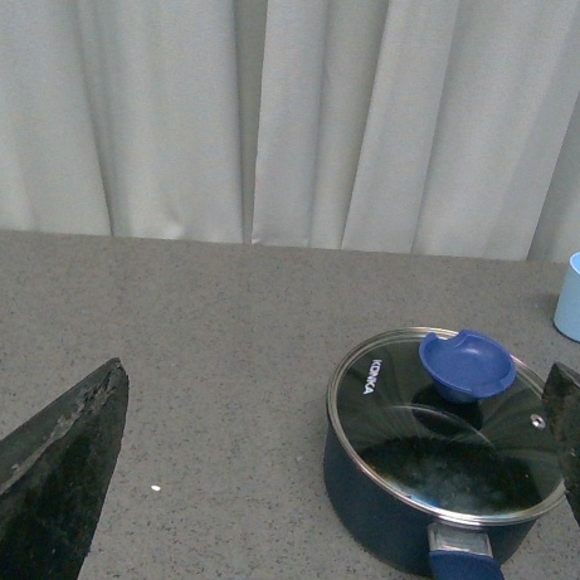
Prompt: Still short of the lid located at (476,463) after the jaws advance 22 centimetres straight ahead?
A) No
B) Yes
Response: A

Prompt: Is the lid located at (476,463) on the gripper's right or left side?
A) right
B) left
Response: A

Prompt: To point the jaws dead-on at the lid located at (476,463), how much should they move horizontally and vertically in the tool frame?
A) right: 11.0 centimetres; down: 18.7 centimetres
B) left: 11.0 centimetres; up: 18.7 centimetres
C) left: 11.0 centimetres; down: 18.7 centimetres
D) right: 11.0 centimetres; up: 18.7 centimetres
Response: A

